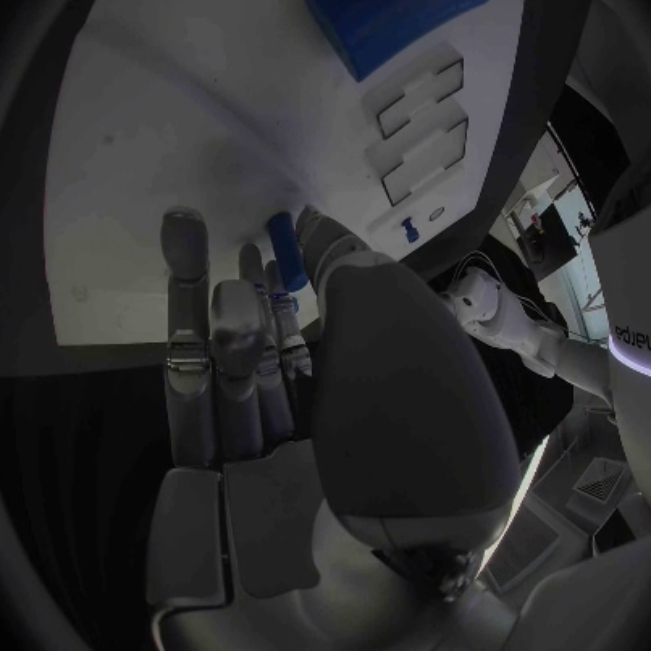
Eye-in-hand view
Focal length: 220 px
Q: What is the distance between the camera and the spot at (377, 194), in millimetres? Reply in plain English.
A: The spot at (377, 194) appears at a camera distance of 166 millimetres.
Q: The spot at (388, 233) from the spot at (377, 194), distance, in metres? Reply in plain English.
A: distance from the spot at (388, 233) to the spot at (377, 194) is roughly 0.065 metres
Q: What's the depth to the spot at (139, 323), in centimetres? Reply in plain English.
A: In camera coordinates, the spot at (139, 323) has a depth of 16.1 centimetres.
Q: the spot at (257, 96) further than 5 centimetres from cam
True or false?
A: True.
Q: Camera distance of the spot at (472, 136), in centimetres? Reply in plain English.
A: The spot at (472, 136) appears at a camera distance of 12.5 centimetres.
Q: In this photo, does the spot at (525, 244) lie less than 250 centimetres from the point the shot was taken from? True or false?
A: True.
